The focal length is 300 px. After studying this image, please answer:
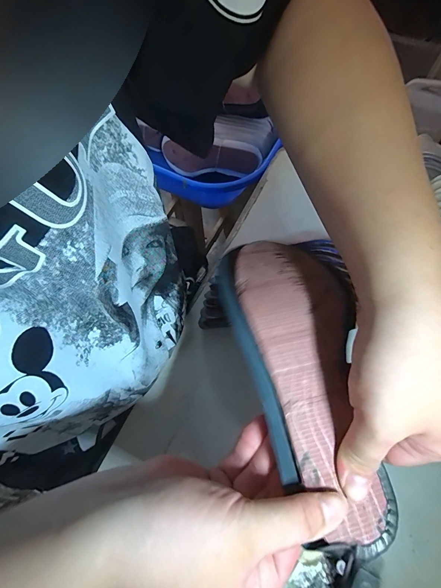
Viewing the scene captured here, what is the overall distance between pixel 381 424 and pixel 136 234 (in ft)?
0.737

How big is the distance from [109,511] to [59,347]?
113 mm

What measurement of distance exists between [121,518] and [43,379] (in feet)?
0.338

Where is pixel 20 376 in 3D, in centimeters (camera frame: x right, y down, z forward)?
(-12.3, 5.1, 18.2)

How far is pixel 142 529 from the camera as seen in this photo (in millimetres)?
139

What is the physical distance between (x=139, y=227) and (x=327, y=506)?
0.779ft

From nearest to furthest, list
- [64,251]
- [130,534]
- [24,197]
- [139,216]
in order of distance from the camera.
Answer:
[130,534] < [24,197] < [64,251] < [139,216]

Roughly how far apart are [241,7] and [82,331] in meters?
0.245

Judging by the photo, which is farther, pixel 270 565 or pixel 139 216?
pixel 139 216

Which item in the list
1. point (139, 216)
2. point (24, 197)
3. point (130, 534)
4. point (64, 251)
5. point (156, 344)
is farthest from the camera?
point (156, 344)

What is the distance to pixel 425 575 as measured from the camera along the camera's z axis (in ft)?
1.038

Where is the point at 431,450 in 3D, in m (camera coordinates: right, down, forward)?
(0.110, 0.082, 0.155)

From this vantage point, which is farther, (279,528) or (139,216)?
(139,216)

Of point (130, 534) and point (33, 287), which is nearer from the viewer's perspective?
point (130, 534)

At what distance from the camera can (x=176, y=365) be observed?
407 millimetres

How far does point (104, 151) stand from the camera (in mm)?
213

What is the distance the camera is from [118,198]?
0.237m

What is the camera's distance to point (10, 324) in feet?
0.568

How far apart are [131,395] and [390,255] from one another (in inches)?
10.77

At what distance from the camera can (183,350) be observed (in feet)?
1.347

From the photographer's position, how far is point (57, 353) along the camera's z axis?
0.210 m

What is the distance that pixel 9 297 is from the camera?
177mm

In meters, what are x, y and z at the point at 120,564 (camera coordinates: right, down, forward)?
(-0.045, 0.122, 0.134)
